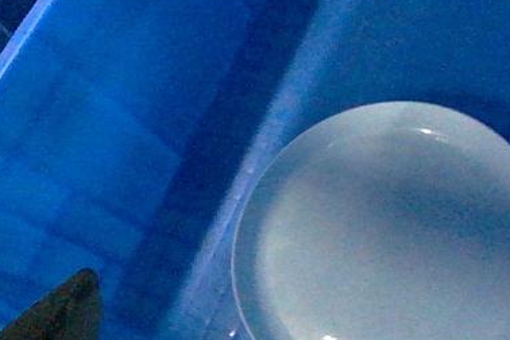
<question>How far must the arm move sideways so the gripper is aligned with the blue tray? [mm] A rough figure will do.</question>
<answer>113 millimeters right</answer>
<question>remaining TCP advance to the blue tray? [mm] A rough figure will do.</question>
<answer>340 millimeters</answer>
